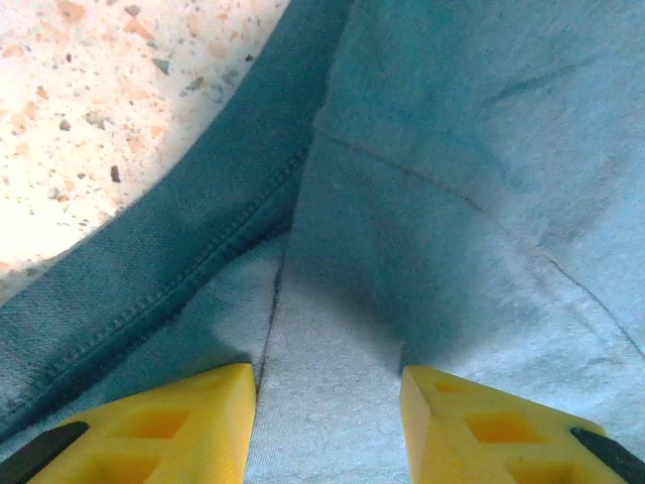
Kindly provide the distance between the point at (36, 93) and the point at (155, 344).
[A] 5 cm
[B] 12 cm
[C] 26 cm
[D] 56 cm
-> [A]
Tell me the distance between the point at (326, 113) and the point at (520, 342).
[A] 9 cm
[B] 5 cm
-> [A]
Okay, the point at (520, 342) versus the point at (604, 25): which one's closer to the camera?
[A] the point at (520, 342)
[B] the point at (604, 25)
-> [B]
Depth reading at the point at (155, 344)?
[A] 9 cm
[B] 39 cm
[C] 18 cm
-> [A]
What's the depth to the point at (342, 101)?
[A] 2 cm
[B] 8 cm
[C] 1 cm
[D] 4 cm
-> [B]
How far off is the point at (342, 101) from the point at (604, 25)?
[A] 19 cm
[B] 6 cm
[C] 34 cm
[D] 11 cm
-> [B]
